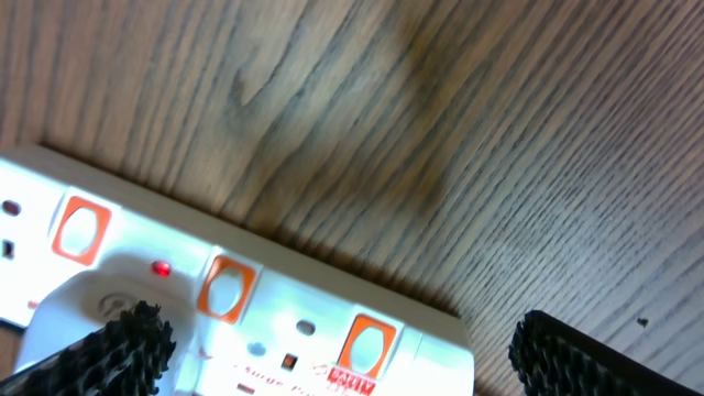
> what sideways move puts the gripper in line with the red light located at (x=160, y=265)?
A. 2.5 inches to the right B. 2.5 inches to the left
B
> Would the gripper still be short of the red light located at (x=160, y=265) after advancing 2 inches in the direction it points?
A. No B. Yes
A
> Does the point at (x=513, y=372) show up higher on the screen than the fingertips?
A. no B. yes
A
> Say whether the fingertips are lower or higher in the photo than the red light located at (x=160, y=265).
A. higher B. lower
B
